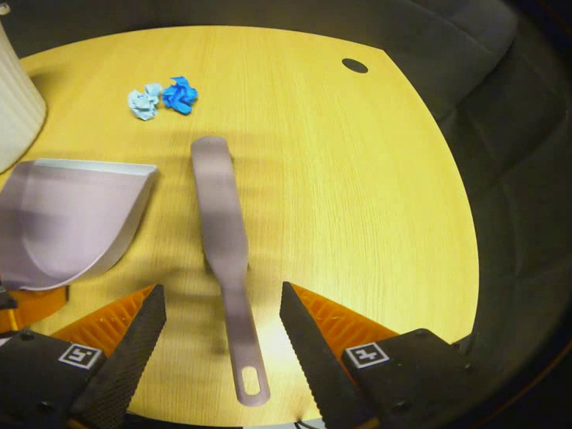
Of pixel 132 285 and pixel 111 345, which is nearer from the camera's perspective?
pixel 111 345

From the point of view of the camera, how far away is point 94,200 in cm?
20.7

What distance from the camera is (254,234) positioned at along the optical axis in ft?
0.791

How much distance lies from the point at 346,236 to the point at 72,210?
30.1 centimetres

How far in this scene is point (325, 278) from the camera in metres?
0.242

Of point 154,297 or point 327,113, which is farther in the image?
point 327,113

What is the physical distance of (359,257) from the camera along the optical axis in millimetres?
259

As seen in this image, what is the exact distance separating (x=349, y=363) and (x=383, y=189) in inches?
10.21

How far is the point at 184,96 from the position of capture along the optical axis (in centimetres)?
26.6

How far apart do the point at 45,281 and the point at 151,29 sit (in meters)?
0.592

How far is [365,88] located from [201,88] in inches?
11.01

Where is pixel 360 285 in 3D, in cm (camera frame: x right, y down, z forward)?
(8.2, 8.4, 24.9)

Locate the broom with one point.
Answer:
(224, 238)

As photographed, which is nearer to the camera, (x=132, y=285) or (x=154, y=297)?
(x=154, y=297)

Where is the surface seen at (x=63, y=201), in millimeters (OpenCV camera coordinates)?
(-242, -12, 194)

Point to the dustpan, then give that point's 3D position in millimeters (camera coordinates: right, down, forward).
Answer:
(64, 222), at (-232, 16, 188)

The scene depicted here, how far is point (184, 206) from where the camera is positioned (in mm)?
237

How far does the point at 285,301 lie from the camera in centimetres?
14.3

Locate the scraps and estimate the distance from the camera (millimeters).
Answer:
(181, 97), 264 millimeters

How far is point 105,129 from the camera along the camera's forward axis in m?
0.240
